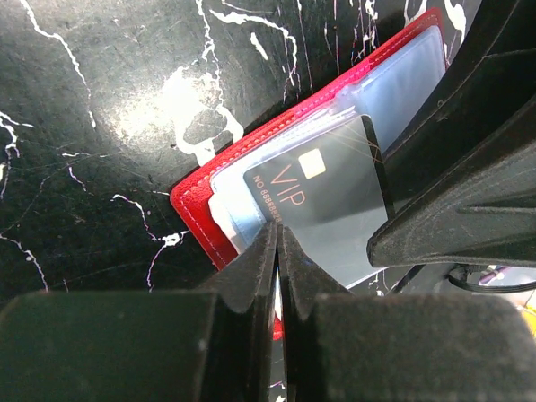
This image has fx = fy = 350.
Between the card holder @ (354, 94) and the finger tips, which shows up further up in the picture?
The card holder @ (354, 94)

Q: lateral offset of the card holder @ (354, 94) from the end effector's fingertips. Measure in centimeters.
Right: 3.2 cm

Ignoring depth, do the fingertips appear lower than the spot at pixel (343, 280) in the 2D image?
No

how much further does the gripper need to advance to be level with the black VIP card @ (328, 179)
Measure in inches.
About 0.5 in

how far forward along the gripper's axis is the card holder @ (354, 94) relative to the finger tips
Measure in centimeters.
About 4.1 cm

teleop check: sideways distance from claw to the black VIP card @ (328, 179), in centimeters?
Right: 2.1 cm

